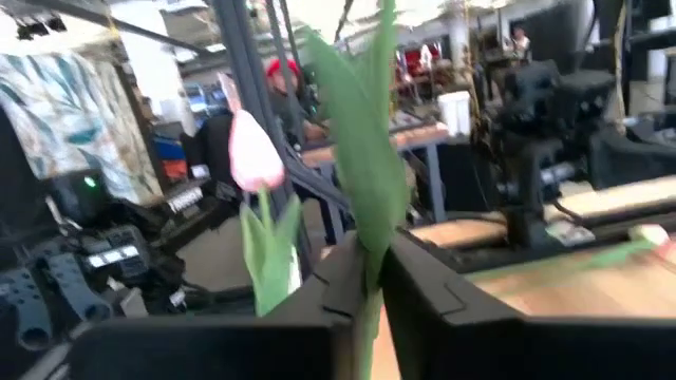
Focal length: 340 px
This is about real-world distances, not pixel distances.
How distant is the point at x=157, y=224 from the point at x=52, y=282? 20.2 centimeters
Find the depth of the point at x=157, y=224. 57.7 centimeters
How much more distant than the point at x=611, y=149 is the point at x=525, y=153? 8.6 centimeters
